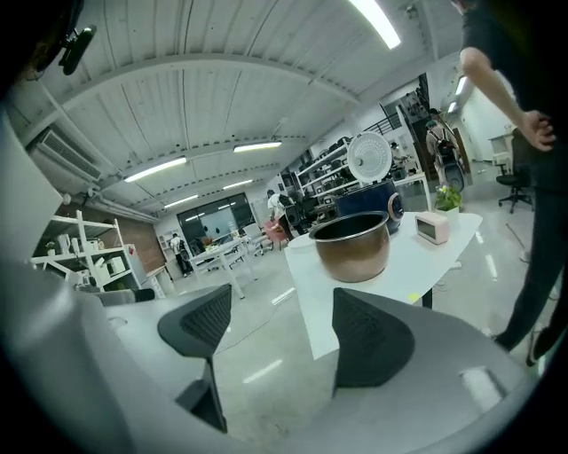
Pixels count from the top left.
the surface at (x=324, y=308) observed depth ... 0.27 m.
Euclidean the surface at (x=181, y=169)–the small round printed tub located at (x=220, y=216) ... Small round printed tub not visible.
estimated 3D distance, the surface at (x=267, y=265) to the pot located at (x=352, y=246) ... 2.58 m.
